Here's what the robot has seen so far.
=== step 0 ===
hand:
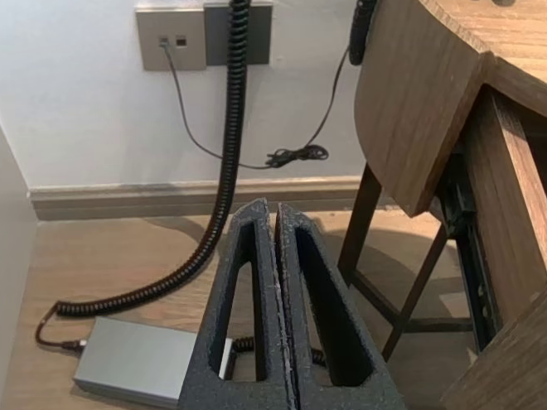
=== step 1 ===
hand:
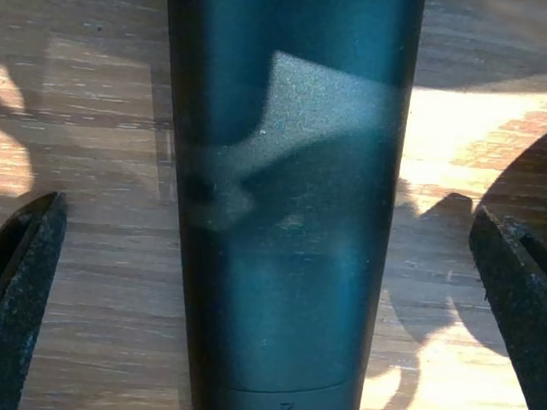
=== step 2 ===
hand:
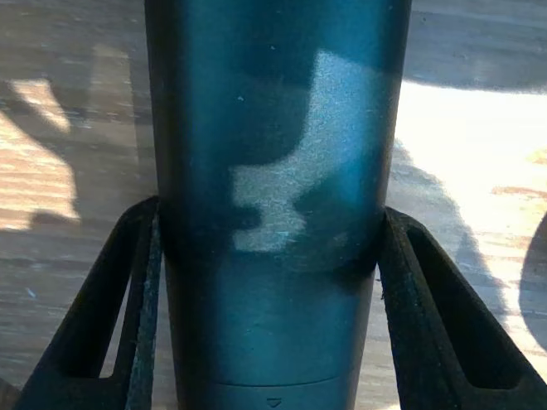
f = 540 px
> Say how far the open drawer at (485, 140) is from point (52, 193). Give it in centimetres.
10.0 centimetres
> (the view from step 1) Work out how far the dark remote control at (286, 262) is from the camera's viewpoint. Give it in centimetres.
7.5 centimetres
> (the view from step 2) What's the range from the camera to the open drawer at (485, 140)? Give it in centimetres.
12.7 centimetres
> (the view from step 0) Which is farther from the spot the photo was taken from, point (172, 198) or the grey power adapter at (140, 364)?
point (172, 198)
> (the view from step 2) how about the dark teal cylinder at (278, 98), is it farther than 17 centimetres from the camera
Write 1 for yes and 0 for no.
0
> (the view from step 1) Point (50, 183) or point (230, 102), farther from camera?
point (50, 183)
